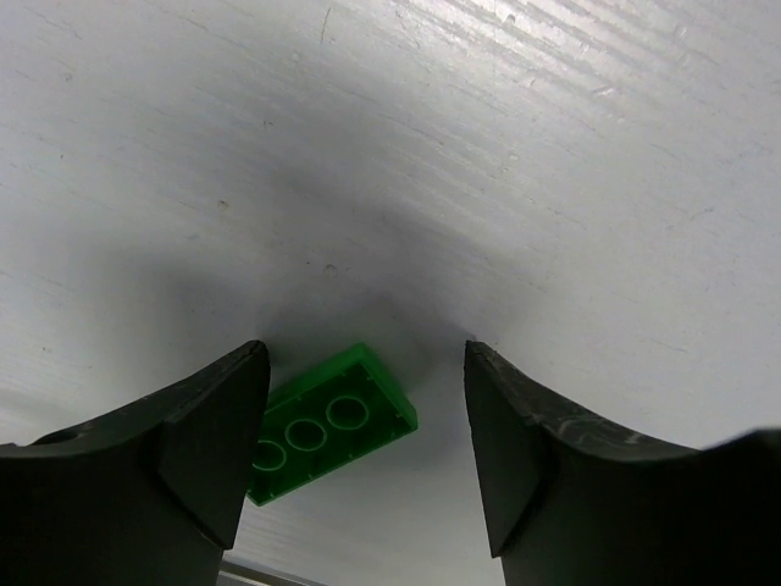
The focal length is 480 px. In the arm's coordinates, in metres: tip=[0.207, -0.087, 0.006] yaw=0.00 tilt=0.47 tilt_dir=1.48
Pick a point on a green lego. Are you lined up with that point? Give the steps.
Green lego: pixel (345, 408)
Going straight down, the gripper lands at: (364, 351)
Gap right in the image ≈ -0.005 m
Gap up in the image ≈ -0.014 m
Image right, in the arm's axes = (cos(yaw), sin(yaw)) = (cos(0.00), sin(0.00)) = (1.000, 0.000)
Image up, in the arm's axes = (-sin(yaw), cos(yaw)) = (0.000, 1.000)
Move = gap right × image right + gap up × image up = -0.005 × (1.000, 0.000) + (-0.014) × (0.000, 1.000) = (-0.005, -0.014) m
Target = tip + move = (0.207, -0.087) + (-0.005, -0.014) = (0.202, -0.101) m
Length of the move = √((-0.005)² + (-0.014)²) = 0.015 m
Lined up (within 0.02 m)? 0.015 < 0.02, so yes
